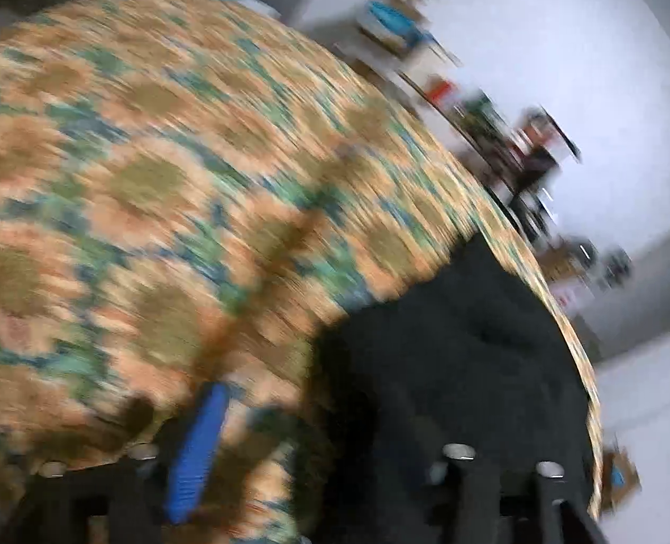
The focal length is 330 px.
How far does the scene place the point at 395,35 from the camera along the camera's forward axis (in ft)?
5.846

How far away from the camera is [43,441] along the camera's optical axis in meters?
0.078

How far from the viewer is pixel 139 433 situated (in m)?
0.108

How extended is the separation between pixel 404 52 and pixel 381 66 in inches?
8.14

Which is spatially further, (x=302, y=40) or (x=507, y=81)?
(x=507, y=81)

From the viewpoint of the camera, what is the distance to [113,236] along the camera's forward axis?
0.474 feet

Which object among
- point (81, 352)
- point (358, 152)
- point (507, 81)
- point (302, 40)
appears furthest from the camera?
point (507, 81)

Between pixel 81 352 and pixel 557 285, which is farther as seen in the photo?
pixel 557 285

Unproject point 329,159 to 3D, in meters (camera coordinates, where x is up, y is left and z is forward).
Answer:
(0.106, 0.003, 0.294)

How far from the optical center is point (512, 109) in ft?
6.766

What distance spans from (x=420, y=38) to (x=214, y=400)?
251.4 cm

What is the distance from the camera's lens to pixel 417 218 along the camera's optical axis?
1.013 feet

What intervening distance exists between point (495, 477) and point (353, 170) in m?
0.274

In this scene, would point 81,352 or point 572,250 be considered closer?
point 81,352

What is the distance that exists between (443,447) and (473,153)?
2.415 metres

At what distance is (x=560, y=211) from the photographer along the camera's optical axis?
7.598 ft

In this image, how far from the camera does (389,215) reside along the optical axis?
0.916 ft

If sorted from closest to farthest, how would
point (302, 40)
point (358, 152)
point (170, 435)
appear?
point (170, 435), point (358, 152), point (302, 40)

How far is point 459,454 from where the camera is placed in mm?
73

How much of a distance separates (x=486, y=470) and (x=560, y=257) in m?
3.125

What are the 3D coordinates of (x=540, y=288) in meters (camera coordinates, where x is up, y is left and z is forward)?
(-0.019, -0.349, 0.473)

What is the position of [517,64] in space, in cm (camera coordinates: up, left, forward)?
(161.5, -143.1, 183.9)

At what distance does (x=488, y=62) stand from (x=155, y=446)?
110.15 inches
